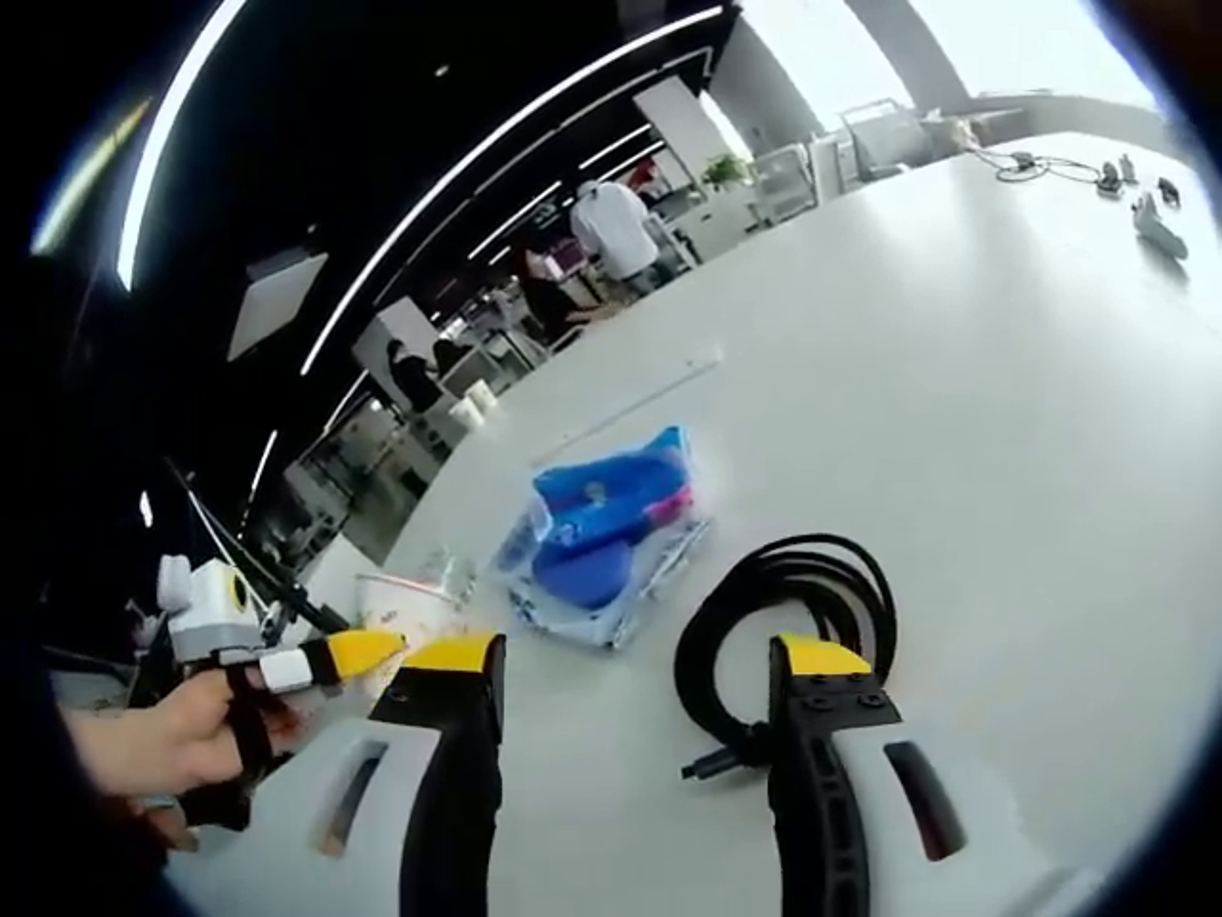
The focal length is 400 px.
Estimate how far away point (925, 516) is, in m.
0.168
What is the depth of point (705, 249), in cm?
268.8
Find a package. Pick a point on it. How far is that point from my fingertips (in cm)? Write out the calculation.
Where the fingertips would meet: at (665, 628), depth ≈ 12.8 cm
Package: at (608, 526), depth ≈ 30.2 cm
Forward = object depth - fingertip depth = 30.2 - 12.8 = 17.4 cm
Right of the fingertips ≈ -2.9 cm
Down from the fingertips ≈ -0.8 cm
Straight-line distance = √(forward² + right² + down²) = √(17.4² + (-2.9)² + (-0.8)²) = 17.7 cm
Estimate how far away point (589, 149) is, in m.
4.385
